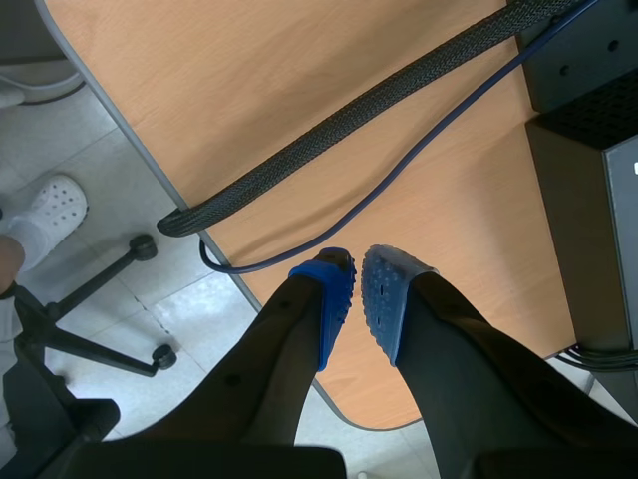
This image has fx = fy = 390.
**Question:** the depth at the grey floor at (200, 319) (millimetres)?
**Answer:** 1238 mm

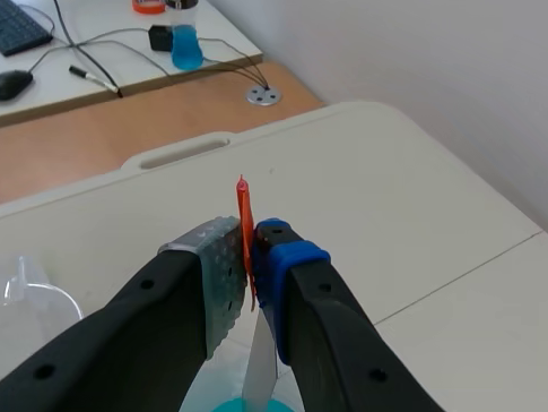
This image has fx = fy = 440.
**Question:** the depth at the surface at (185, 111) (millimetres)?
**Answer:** 895 mm

